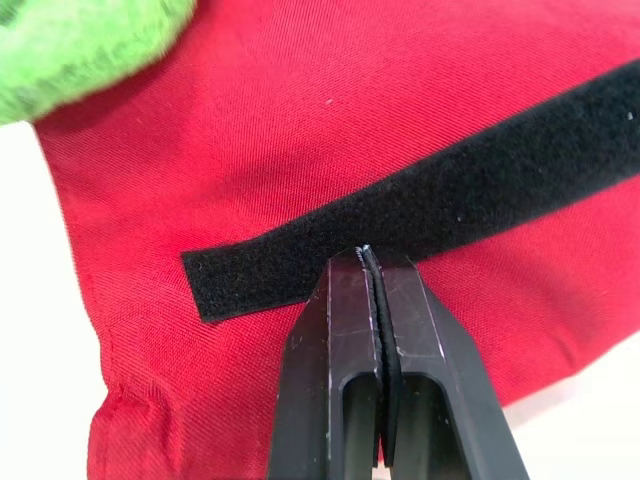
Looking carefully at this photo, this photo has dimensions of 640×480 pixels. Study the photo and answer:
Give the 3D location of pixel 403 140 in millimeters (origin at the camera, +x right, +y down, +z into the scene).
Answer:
(22, -26, 103)

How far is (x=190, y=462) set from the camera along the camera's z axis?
0.300 feet

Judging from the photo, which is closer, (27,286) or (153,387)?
(153,387)

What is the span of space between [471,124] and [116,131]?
0.105 metres

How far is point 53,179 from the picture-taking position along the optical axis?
0.416 feet

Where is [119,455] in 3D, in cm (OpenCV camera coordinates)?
(-4.7, 5.1, 9.1)

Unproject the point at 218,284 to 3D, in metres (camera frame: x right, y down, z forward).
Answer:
(-0.027, 0.012, 0.103)

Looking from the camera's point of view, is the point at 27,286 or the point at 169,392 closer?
the point at 169,392

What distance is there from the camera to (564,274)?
9.8 cm

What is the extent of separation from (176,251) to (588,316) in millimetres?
113

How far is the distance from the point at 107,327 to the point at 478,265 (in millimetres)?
100

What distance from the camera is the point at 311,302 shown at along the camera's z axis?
0.072 metres

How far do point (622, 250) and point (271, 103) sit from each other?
101mm

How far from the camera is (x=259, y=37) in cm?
11.5

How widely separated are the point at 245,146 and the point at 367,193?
0.038m

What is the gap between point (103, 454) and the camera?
0.092 metres

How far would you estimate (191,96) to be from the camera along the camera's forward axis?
117 millimetres

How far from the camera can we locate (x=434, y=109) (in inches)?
4.06

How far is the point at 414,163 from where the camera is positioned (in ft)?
0.330

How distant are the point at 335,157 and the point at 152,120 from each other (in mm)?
59
